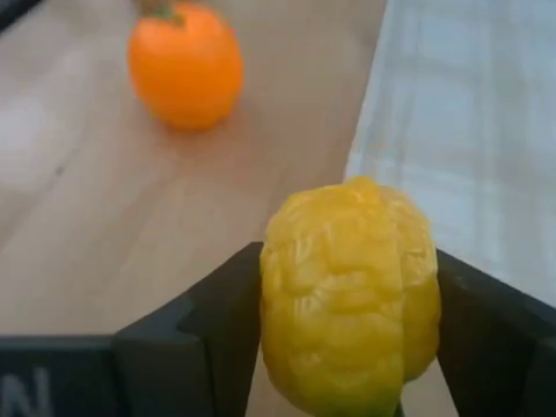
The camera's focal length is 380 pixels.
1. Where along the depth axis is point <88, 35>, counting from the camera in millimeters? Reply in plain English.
Looks like 238 mm.
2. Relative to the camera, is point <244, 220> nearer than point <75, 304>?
No
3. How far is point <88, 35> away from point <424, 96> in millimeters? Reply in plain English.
Estimated: 208 mm.
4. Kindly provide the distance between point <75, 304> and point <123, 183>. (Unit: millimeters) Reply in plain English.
It's about 57 mm.
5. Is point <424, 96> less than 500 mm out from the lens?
Yes
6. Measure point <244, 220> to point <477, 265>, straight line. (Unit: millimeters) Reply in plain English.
Around 102 mm, point to point.
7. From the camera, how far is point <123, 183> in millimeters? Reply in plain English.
177 mm or so.
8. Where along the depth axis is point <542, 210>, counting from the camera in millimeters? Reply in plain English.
169 mm from the camera.
